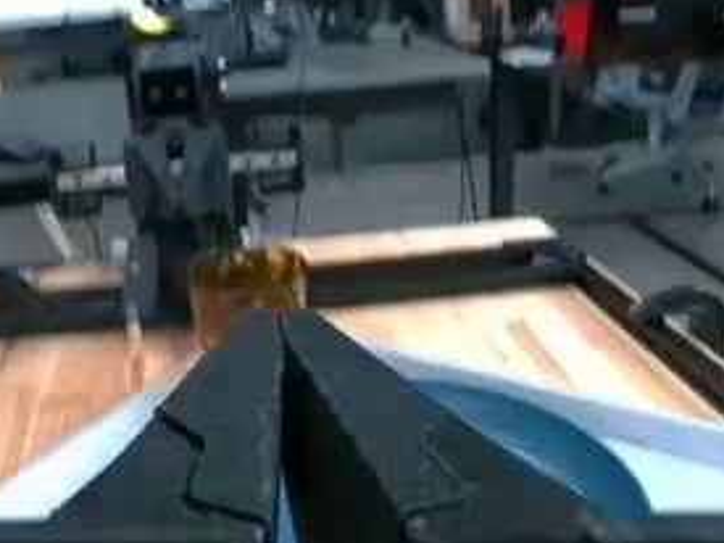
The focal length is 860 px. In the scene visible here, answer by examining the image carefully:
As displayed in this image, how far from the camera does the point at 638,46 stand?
7.680ft

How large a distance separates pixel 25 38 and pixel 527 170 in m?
2.207

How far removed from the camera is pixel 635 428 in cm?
61.2

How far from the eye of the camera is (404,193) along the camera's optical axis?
363.0 centimetres

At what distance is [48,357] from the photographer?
28.24 inches

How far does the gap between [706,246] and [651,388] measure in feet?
8.437

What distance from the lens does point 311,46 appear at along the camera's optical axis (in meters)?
1.356

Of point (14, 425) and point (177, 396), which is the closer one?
point (177, 396)

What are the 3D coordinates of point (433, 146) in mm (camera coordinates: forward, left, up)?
(3965, -309, 575)

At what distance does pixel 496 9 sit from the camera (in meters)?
2.702

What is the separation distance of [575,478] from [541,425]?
45 mm

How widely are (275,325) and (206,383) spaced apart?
19mm

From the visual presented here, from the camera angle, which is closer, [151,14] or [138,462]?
[138,462]

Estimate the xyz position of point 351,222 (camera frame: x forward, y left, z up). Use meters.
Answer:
(3.342, 0.052, 0.192)

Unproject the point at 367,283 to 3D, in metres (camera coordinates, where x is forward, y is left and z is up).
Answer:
(0.836, -0.002, -0.010)

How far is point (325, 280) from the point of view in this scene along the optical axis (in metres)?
0.842

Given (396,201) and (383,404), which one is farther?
(396,201)

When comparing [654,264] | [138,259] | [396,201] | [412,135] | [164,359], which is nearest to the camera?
[164,359]

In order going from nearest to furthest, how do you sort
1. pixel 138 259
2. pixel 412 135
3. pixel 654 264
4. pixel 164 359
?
pixel 164 359
pixel 138 259
pixel 654 264
pixel 412 135

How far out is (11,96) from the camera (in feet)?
4.720

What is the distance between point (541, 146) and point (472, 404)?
3.615 m

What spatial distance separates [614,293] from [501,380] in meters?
0.202

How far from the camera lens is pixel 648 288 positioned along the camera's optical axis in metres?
2.768
